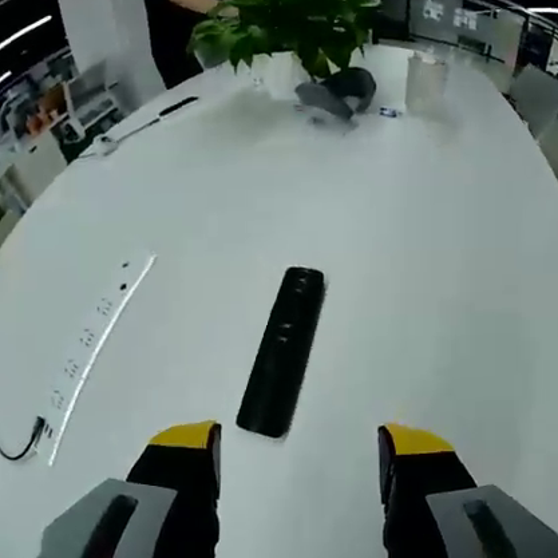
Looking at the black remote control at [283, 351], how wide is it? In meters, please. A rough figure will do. 0.04 meters
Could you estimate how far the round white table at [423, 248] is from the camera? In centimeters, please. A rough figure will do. 28 centimeters
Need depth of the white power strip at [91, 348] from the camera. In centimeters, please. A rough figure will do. 25 centimeters
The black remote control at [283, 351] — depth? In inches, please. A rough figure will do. 9 inches
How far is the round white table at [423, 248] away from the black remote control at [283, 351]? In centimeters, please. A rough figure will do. 18 centimeters
